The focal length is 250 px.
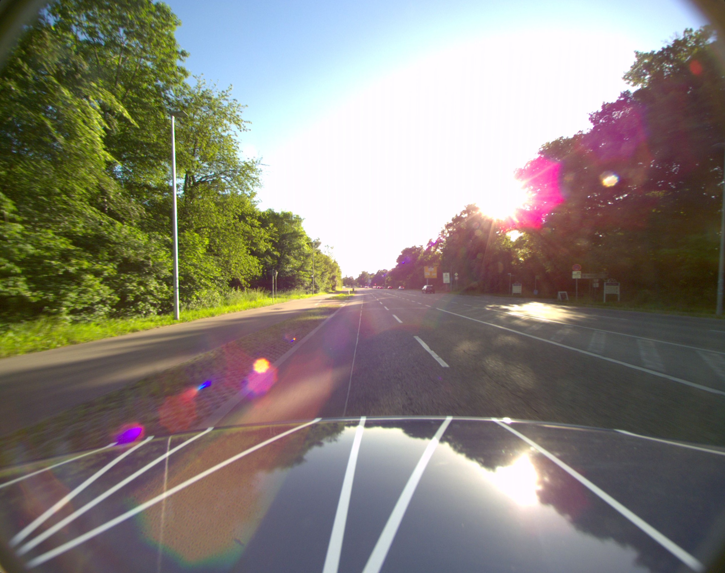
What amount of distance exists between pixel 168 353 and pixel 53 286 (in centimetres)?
460

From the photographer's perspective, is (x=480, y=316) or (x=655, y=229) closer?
(x=480, y=316)

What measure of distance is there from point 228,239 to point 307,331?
15666 millimetres

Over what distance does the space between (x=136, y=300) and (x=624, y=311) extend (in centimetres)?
2449

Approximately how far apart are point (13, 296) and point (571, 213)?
108 ft

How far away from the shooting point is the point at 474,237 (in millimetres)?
53015

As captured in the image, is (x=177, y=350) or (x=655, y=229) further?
(x=655, y=229)

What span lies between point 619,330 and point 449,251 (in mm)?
47148

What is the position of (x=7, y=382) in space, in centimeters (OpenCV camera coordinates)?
(-628, 165, 449)

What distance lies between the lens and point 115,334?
316 inches

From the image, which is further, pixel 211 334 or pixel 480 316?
pixel 480 316

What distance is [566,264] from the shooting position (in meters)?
23.1

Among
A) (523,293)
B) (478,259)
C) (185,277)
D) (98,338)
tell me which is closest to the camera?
(98,338)

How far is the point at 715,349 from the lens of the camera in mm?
6366

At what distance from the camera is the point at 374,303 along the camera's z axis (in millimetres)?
24845

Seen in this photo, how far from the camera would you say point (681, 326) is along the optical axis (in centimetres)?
960

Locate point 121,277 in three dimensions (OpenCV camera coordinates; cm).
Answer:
(-913, -45, 957)

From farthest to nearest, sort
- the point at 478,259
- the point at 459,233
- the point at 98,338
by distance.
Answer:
the point at 459,233
the point at 478,259
the point at 98,338

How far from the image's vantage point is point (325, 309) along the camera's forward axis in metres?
18.0

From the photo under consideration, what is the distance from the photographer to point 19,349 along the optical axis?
6051 mm

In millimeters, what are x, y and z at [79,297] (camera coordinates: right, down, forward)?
(-8742, 239, 7814)

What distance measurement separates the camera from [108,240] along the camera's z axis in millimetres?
9463

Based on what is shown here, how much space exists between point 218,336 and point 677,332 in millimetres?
15270
